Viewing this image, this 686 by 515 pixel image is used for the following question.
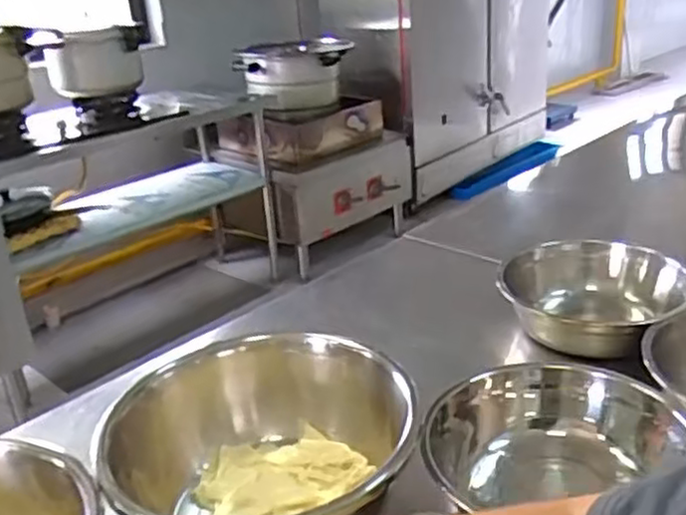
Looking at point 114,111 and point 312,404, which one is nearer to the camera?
point 312,404

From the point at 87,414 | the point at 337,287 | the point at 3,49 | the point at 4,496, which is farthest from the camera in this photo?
the point at 3,49

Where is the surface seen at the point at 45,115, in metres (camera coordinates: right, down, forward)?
(-0.882, -0.422, 2.212)

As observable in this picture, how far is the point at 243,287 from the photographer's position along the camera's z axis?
9.549ft

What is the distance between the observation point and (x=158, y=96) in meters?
2.625

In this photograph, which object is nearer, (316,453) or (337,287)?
(316,453)

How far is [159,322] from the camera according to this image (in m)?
2.801

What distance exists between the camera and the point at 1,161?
2.126 meters

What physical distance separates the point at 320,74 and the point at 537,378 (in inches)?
86.33

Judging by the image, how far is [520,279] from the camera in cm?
112.1

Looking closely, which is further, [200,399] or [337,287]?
[337,287]

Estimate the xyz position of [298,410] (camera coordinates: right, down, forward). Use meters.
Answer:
(-0.051, 0.179, 0.845)

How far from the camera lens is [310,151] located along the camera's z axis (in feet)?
9.147

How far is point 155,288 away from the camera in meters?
2.830

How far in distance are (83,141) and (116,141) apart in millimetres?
137

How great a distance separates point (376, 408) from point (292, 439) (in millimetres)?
106

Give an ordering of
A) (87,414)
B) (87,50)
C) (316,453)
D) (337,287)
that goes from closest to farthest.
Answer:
(316,453) < (87,414) < (337,287) < (87,50)

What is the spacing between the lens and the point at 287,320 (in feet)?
3.667

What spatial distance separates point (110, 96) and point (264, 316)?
1501 mm

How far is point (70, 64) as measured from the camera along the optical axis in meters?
2.244

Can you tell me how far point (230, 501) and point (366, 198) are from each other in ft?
7.468

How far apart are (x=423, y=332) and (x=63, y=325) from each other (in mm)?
1942

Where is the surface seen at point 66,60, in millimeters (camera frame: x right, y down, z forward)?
(-825, -589, 2225)
